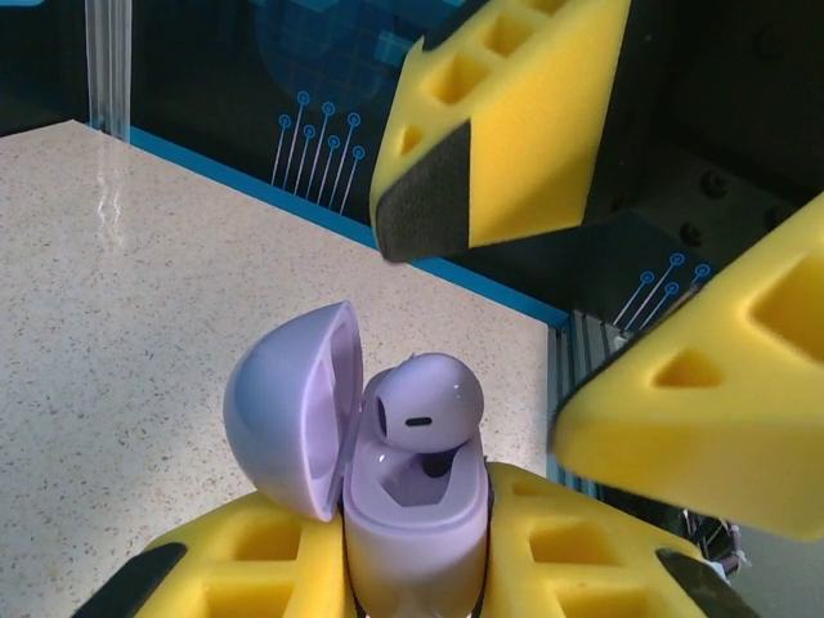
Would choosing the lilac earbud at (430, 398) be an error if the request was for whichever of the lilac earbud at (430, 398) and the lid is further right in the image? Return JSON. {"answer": "no"}
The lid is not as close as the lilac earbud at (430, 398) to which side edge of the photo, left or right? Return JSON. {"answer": "right"}
